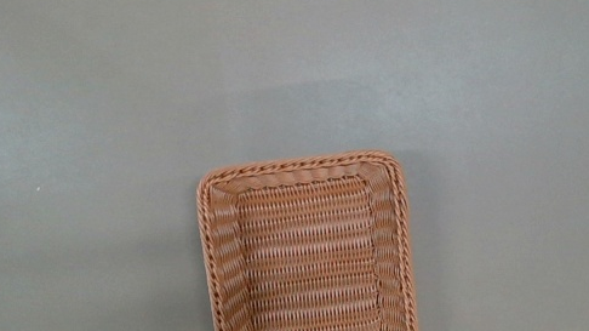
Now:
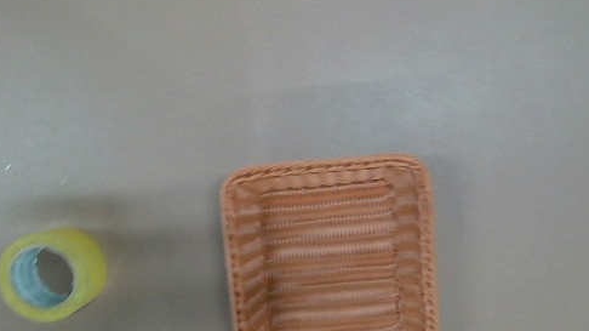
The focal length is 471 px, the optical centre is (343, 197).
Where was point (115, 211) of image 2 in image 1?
[92, 216]
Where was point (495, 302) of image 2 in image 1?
[473, 293]
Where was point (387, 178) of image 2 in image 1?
[362, 174]
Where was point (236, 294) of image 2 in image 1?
[216, 294]
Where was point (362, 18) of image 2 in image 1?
[332, 16]
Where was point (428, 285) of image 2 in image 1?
[406, 279]
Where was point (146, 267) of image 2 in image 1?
[124, 271]
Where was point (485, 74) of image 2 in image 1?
[455, 68]
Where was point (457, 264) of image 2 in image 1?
[435, 257]
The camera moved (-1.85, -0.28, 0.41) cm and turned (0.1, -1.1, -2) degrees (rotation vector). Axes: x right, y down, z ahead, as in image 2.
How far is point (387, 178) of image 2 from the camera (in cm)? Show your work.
In image 1: (362, 174)
Lens distortion: small
With the camera's turn undone = (362, 174) rotated by (-0.1, 1.1, 2) degrees = (372, 176)
Shift in x = 372 - 387 = -15 px
Pixels from centre = 372 - 343 = 29 px
Depth = (focal length · move right - pixels from centre · move ahead) / shift = (471 · (-1.85) - 29 · 0.41) / (-15) = (-871.35 - 11.89) / (-15) = -883.24 / (-15) = 58.9 cm
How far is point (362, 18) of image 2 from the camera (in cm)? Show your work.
In image 1: (332, 16)
Lens distortion: small
With the camera's turn undone = (332, 16) rotated by (-0.1, 1.1, 2) degrees = (347, 17)
Shift in x = 347 - 362 = -15 px
Pixels from centre = 347 - 343 = 4 px
Depth = (focal length · move right - pixels from centre · move ahead) / shift = (471 · (-1.85) - 4 · 0.41) / (-15) = (-871.35 - 1.64) / (-15) = -872.99 / (-15) = 58.2 cm
